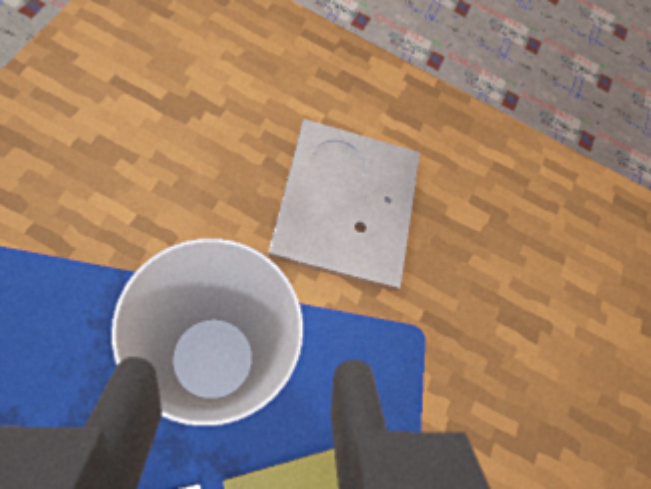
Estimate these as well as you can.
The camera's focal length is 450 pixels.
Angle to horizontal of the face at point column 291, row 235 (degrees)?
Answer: 0 deg.
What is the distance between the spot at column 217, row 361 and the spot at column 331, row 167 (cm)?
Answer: 17.8 cm.
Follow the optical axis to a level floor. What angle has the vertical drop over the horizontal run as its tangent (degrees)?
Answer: 65 deg.
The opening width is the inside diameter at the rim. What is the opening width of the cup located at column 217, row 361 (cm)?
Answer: 7.9 cm.
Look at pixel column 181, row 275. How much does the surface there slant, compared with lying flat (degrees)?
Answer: 84 deg.
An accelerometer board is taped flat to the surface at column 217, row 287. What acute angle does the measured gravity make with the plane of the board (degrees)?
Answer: 7 deg.
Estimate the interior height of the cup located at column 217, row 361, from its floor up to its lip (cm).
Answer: 11.4 cm.
